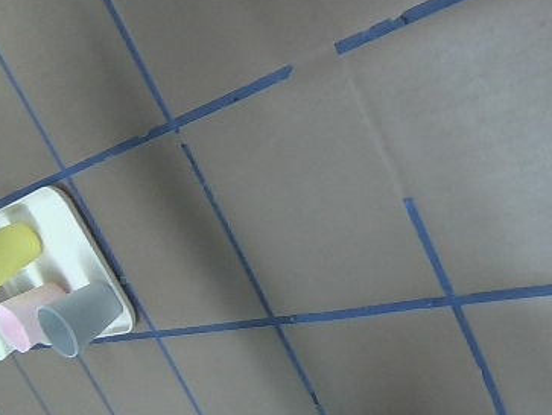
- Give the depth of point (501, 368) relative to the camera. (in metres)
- 0.605 m
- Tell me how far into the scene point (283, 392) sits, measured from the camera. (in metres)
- 0.834 m
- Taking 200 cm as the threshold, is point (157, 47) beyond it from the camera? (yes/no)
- No
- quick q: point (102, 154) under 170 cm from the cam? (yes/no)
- Yes
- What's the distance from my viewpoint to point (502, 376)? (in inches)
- 24.0 in
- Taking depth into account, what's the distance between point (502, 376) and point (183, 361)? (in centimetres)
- 46.5 cm
